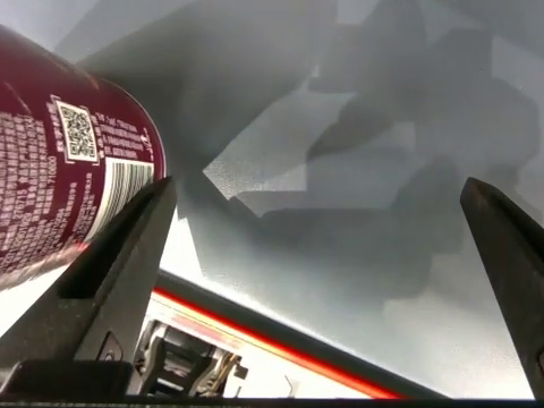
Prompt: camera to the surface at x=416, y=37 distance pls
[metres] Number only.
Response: 0.137

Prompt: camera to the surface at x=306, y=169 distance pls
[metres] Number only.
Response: 0.143

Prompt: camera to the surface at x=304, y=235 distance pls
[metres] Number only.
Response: 0.145

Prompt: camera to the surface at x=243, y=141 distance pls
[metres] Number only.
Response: 0.144

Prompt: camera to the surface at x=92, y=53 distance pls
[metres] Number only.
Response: 0.147

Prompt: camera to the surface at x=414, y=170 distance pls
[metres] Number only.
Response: 0.140

